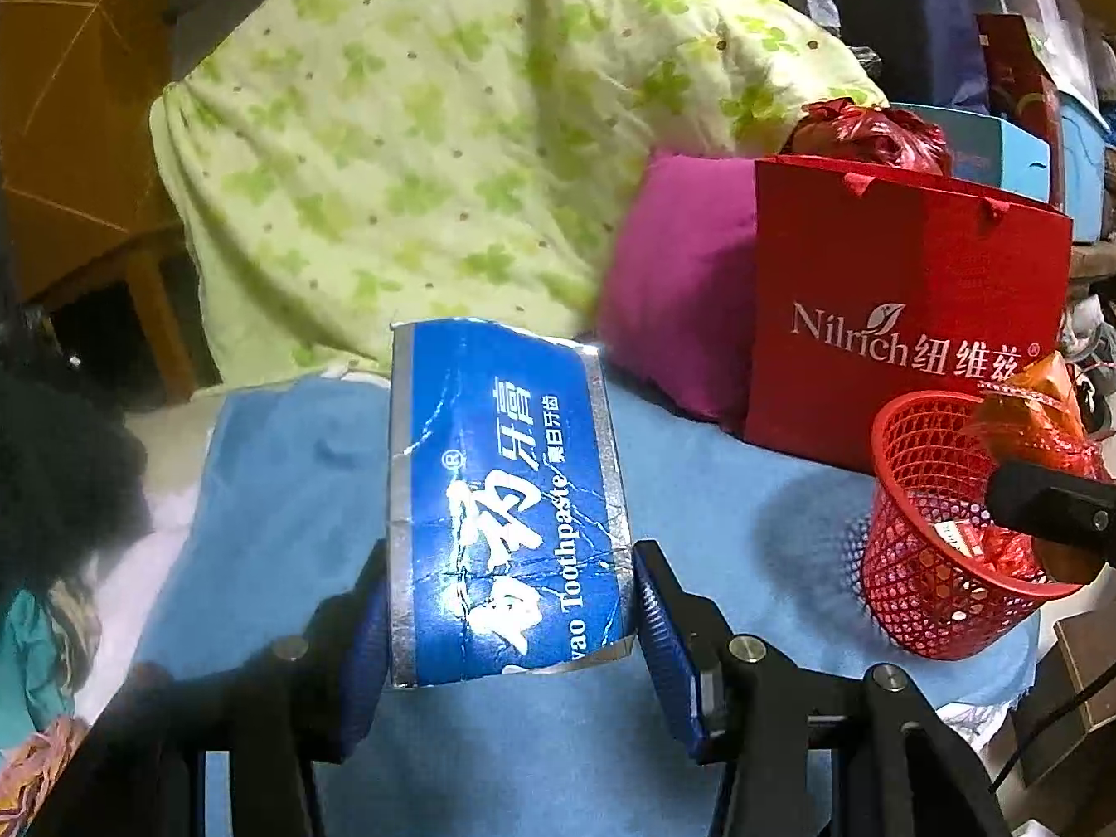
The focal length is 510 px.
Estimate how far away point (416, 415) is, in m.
0.114
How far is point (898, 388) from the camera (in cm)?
38.3
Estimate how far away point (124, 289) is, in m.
0.825
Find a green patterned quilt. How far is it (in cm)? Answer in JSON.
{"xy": [428, 130], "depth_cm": 96.8}
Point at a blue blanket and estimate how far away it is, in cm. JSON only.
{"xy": [506, 800], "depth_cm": 27.0}
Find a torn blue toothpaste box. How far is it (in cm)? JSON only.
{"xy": [511, 564], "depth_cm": 10.3}
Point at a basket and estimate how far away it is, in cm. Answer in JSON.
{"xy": [920, 602], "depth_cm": 26.4}
